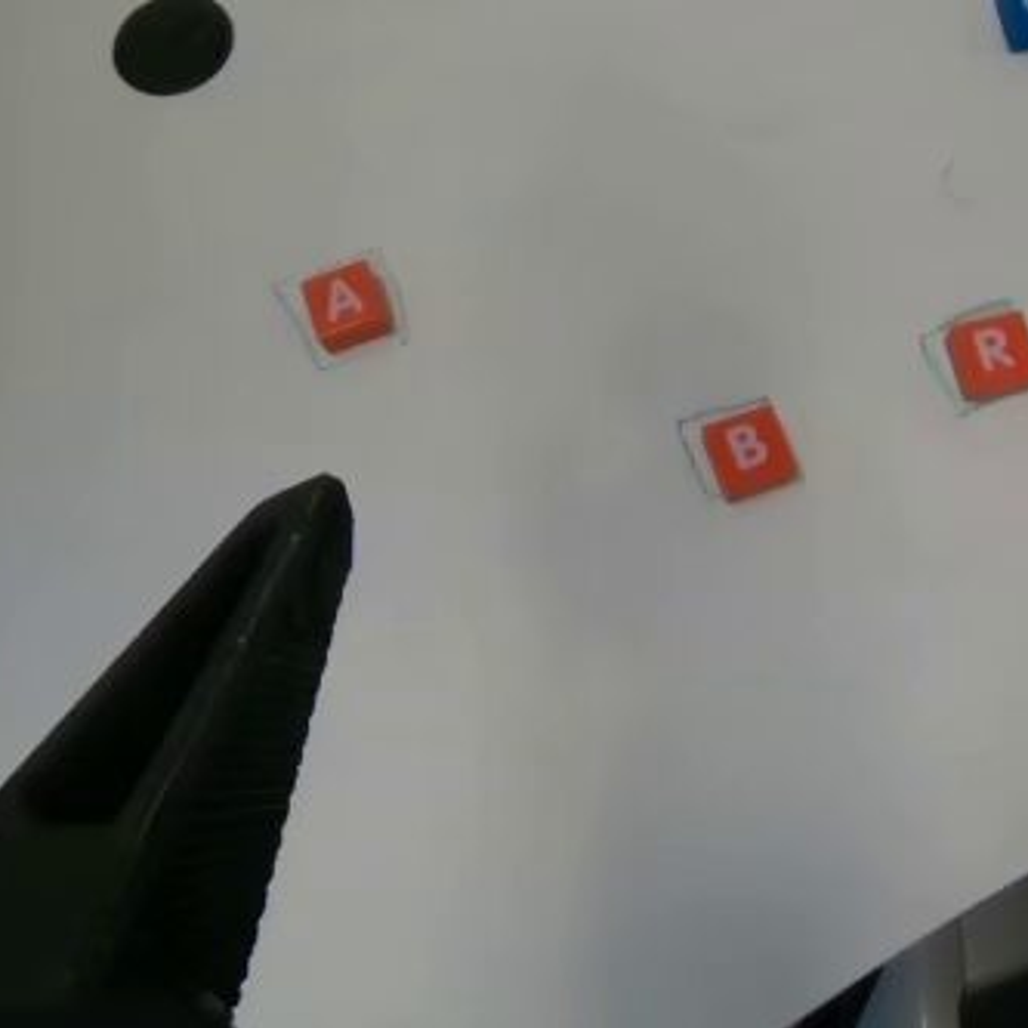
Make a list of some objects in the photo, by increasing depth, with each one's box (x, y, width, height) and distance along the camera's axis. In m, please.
- red letter cube: [704, 404, 96, 99]; 0.394 m
- red letter cube: [303, 262, 92, 93]; 0.418 m

